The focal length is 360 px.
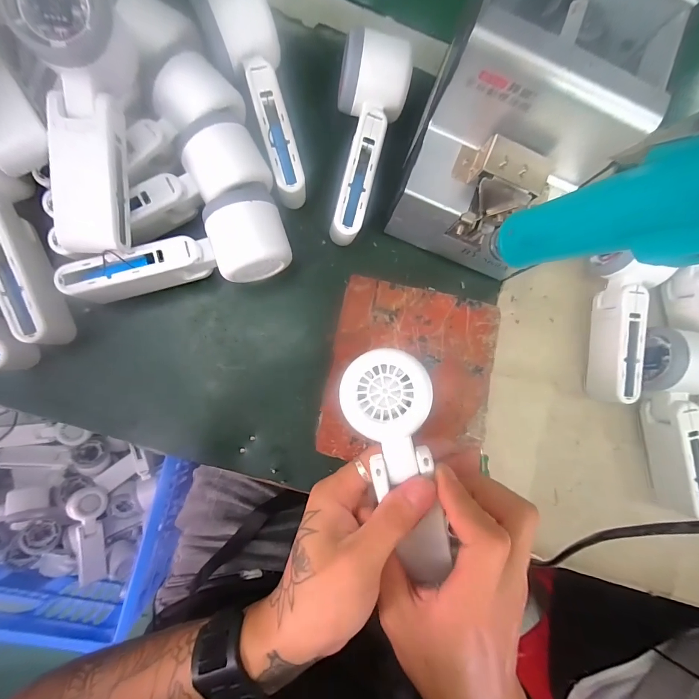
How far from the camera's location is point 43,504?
0.65 m

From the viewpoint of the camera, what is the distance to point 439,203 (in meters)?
0.26

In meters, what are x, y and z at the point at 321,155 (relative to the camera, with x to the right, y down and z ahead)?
(-0.024, -0.172, 0.323)

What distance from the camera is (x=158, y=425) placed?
11.55 inches

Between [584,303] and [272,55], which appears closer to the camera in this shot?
[272,55]

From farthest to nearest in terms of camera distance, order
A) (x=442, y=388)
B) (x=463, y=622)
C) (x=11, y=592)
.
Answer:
(x=11, y=592), (x=442, y=388), (x=463, y=622)

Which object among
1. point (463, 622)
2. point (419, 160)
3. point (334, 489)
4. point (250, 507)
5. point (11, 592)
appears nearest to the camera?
point (463, 622)

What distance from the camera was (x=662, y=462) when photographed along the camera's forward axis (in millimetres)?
322

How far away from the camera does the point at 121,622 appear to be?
0.55m

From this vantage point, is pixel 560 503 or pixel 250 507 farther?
pixel 250 507

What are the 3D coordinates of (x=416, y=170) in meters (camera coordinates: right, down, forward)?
(0.048, -0.127, 0.258)

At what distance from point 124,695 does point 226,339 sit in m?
0.25

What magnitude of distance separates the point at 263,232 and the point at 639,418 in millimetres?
383

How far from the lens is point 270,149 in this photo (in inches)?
11.37

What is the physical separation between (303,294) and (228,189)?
0.10 metres

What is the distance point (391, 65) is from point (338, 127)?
0.06m

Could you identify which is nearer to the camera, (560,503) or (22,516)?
(560,503)

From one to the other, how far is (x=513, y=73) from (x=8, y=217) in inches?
13.85

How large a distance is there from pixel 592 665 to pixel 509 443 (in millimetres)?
441

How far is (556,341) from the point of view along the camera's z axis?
34.5 cm

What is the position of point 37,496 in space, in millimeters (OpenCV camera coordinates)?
(-563, 266, 648)

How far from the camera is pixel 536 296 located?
1.141 ft

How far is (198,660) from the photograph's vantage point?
21.8 cm
